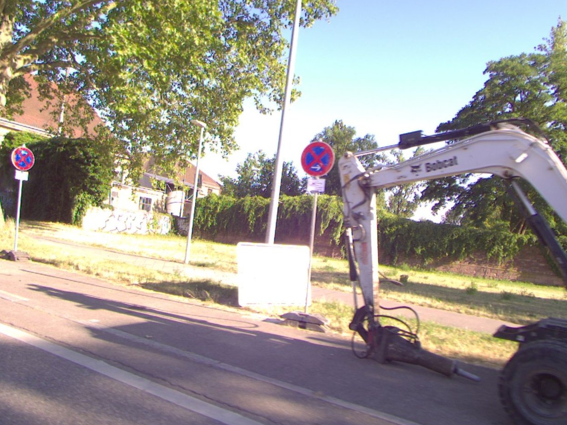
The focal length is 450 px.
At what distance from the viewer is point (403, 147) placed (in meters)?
5.98

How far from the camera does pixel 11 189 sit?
112 feet

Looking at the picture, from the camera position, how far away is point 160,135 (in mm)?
19924

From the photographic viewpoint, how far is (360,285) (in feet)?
19.8

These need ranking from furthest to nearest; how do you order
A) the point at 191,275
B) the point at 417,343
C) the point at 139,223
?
the point at 139,223 → the point at 191,275 → the point at 417,343

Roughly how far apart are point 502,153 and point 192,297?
6443mm

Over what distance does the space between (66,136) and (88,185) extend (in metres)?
4.67

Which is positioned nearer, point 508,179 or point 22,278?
point 508,179

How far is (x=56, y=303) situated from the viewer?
761 centimetres

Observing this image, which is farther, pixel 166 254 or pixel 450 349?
pixel 166 254

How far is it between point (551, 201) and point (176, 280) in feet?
27.0

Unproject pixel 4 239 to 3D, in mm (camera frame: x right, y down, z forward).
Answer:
(-9269, 887, 15282)

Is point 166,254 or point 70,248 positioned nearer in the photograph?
point 70,248

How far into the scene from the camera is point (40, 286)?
893 cm

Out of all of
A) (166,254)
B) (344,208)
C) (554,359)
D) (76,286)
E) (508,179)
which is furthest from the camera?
(166,254)

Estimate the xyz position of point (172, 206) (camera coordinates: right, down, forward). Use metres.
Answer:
(-14.88, -0.66, 61.53)

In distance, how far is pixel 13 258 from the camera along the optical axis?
11946 mm

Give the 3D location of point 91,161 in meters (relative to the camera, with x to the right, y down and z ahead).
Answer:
(-11.76, -2.97, 28.43)

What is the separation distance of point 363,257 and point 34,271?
27.5 ft

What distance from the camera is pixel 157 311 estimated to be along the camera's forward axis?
7769 millimetres

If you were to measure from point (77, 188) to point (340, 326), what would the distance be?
25024mm

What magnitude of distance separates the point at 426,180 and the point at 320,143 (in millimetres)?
2386

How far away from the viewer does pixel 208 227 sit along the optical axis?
126 ft
